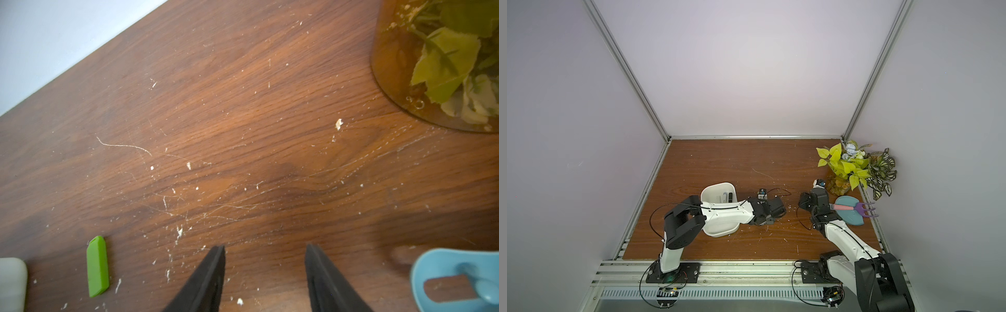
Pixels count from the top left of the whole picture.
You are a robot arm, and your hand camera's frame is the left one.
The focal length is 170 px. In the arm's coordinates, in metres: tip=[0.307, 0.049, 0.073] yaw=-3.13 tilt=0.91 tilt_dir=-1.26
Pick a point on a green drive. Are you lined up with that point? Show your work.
Green drive: at (98, 266)
Where the gripper would land if it went straight down: (286, 250)
Gap right in the picture ≈ -0.215 m
Gap up in the picture ≈ -0.023 m
Picture right, in the arm's axes = (cos(yaw), sin(yaw)) = (cos(-3.13), sin(-3.13)) = (-1.000, -0.012)
Picture up, in the arm's axes = (-sin(yaw), cos(yaw)) = (0.012, -1.000)
Move = gap right · picture right + gap up · picture up = -0.215 · (-1.000, -0.012) + (-0.023) · (0.012, -1.000) = (0.215, 0.026) m
Goal = tip + move = (0.307, 0.049) + (0.215, 0.026) = (0.522, 0.075) m
Distance to move = √(0.215² + 0.026²) = 0.217 m
Lined up (within 0.02 m)? 0.217 ≥ 0.02, so no
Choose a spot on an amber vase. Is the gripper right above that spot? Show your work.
Amber vase: at (432, 67)
Where the gripper would land if it went straight down: (286, 250)
Gap right in the picture ≈ 0.110 m
Gap up in the picture ≈ 0.108 m
Picture right, in the arm's axes = (cos(yaw), sin(yaw)) = (cos(-3.13), sin(-3.13)) = (-1.000, -0.012)
Picture up, in the arm's axes = (-sin(yaw), cos(yaw)) = (0.012, -1.000)
Move = gap right · picture right + gap up · picture up = 0.110 · (-1.000, -0.012) + 0.108 · (0.012, -1.000) = (-0.109, -0.109) m
Goal = tip + move = (0.307, 0.049) + (-0.109, -0.109) = (0.198, -0.060) m
Distance to move = √((-0.109)² + (-0.109)²) = 0.154 m
Lined up (within 0.02 m)? 0.154 ≥ 0.02, so no
